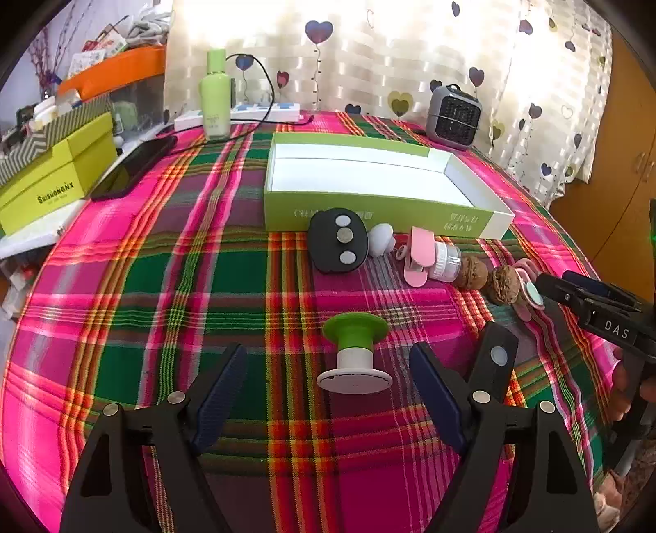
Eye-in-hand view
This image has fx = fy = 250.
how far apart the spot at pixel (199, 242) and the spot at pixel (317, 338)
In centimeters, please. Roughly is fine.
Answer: approx. 12 centimeters
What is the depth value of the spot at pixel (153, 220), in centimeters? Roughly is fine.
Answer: approx. 19 centimeters
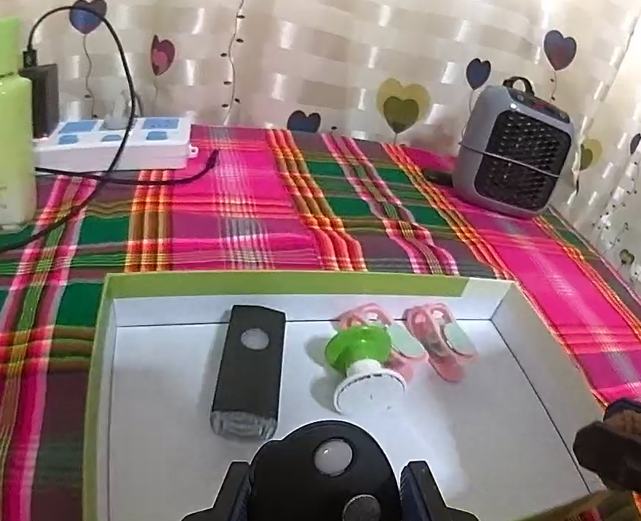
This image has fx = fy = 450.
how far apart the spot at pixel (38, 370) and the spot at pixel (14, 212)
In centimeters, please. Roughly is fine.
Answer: approx. 14 centimeters
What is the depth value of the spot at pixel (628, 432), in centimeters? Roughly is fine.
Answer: approx. 12 centimeters
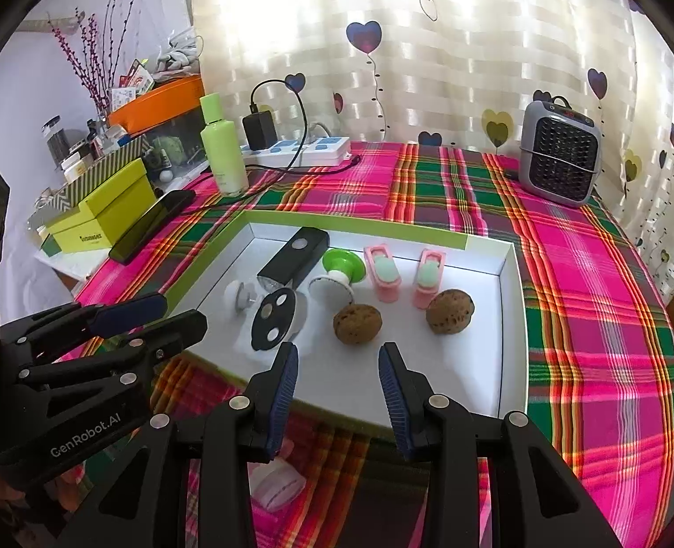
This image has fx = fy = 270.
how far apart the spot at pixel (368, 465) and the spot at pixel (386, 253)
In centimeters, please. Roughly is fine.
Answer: approx. 14 centimeters
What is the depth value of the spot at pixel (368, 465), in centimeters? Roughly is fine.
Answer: approx. 12 centimeters
